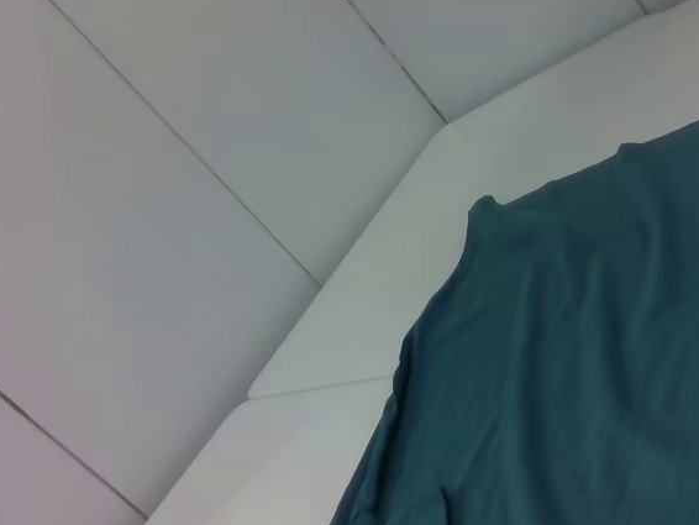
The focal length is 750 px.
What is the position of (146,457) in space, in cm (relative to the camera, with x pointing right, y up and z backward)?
(-24.4, -23.5, -91.1)

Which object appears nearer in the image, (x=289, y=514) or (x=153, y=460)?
(x=289, y=514)

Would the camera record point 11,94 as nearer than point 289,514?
No

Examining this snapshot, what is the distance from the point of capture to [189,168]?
992mm

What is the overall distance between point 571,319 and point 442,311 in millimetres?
170

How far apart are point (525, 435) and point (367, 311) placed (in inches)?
15.55

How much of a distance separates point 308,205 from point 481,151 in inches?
10.33

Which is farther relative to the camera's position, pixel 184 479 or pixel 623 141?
pixel 184 479

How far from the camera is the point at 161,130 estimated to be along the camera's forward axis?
97.3 cm

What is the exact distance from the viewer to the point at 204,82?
1012 mm

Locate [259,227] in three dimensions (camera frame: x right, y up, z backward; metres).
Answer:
(-0.125, 0.048, -1.044)

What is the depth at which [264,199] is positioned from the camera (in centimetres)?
105.2

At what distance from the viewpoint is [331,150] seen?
112.8cm

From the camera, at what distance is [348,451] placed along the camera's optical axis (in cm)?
64.5

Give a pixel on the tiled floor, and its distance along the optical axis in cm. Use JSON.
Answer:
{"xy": [138, 204], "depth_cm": 94.8}

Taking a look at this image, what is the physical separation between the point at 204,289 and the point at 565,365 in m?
0.580

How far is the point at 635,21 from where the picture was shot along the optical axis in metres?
0.957

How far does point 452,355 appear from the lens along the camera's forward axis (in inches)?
24.89
